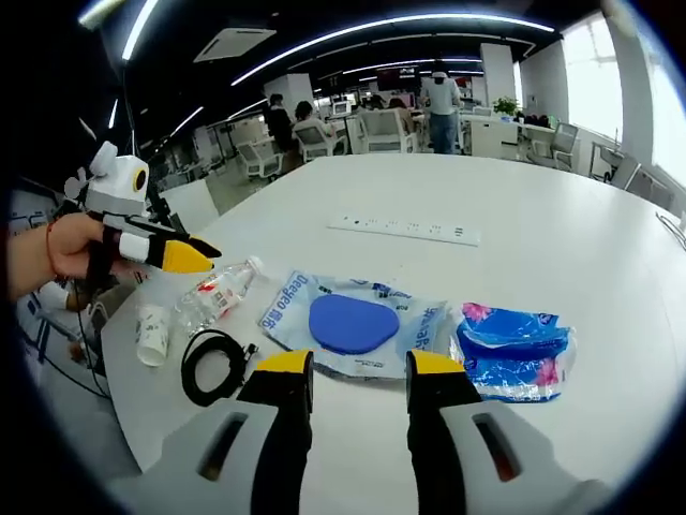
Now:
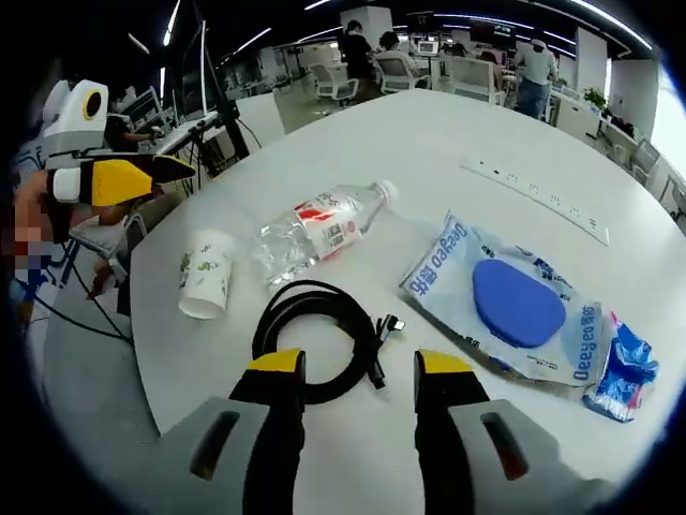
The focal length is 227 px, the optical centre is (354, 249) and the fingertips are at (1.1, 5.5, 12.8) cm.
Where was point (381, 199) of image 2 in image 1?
[251, 270]
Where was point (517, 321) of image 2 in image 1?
[346, 336]
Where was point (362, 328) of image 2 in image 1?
[237, 355]
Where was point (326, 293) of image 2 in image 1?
[217, 335]
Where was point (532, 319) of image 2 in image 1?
[361, 331]
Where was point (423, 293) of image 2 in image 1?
[272, 327]
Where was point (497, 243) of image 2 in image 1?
[333, 281]
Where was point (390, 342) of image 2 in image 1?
[254, 362]
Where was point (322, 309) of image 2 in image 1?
[216, 347]
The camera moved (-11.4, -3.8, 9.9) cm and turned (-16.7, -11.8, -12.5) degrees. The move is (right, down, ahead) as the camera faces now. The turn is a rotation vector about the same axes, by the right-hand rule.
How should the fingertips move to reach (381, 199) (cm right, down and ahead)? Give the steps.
Match in image 1: (251, 270)
Lens distortion: too large to triangulate
Estimated depth ≈ 24.2 cm
Right of the camera ≈ 2.9 cm
Down from the camera ≈ -5.5 cm
Offset = (right, down, depth) − fingertips = (2.9, -5.5, 24.2) − (1.1, 5.5, 12.8) = (1.8, -11.0, 11.4) cm
If I closed now, would that point be between the fingertips? no
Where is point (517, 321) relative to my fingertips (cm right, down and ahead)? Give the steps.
Match in image 1: (346, 336)
Lens distortion: too large to triangulate
Estimated depth ≈ 15.0 cm
Right of the camera ≈ 13.9 cm
Down from the camera ≈ 6.1 cm
Offset = (right, down, depth) − fingertips = (13.9, 6.1, 15.0) − (1.1, 5.5, 12.8) = (12.8, 0.6, 2.2) cm
If I closed now, would that point be between the fingertips? no
